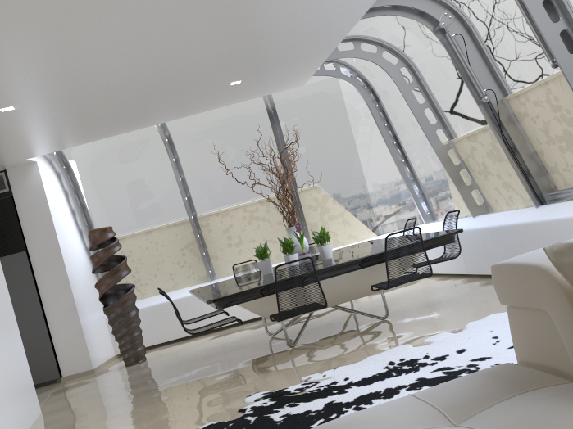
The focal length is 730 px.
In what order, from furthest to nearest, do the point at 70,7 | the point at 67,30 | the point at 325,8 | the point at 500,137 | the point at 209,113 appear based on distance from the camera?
the point at 209,113, the point at 500,137, the point at 325,8, the point at 67,30, the point at 70,7

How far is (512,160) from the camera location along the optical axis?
24.6 ft

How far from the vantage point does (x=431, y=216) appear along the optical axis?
11.0 m

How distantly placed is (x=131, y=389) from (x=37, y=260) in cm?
305

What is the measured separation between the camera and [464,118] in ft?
28.0

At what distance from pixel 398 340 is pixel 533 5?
9.96 feet

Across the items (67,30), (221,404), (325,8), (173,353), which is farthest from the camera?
(173,353)

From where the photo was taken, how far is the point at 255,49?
6.93 m

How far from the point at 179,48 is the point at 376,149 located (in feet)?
16.5

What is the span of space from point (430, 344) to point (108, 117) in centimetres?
457

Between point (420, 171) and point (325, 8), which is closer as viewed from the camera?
point (325, 8)

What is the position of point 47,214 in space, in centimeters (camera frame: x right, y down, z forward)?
(-314, 0, 980)

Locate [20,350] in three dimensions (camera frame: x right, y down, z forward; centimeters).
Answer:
(-268, 138, 746)

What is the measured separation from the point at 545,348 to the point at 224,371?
196 inches

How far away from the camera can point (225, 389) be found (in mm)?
6178

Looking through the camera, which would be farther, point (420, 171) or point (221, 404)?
point (420, 171)

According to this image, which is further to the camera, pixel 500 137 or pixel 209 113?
pixel 209 113

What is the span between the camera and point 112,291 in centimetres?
978

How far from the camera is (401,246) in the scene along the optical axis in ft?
21.7

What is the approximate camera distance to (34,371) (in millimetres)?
9777

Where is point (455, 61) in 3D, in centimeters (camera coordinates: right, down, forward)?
(175, -158, 746)

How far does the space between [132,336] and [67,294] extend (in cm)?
110

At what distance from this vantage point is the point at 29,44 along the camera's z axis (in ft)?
17.2
